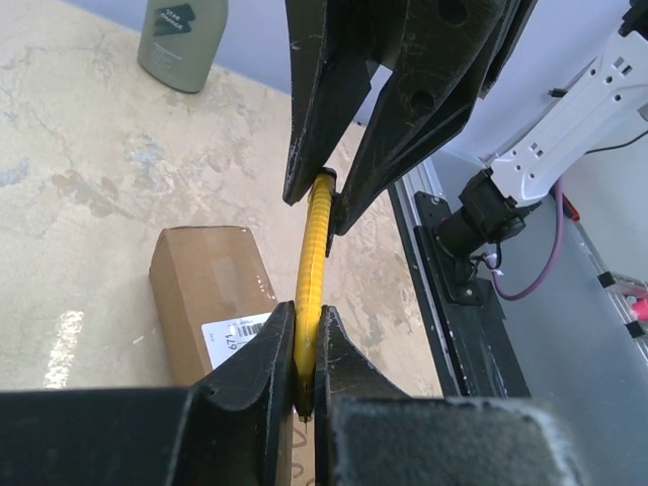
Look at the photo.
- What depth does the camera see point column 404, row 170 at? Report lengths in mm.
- 179 millimeters.
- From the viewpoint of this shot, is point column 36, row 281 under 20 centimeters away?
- No.
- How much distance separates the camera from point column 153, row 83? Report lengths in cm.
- 48.2 centimeters.
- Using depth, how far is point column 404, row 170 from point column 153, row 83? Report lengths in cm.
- 42.8 centimeters.
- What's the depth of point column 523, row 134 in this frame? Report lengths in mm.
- 800 millimeters.
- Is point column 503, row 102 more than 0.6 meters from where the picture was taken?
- Yes.
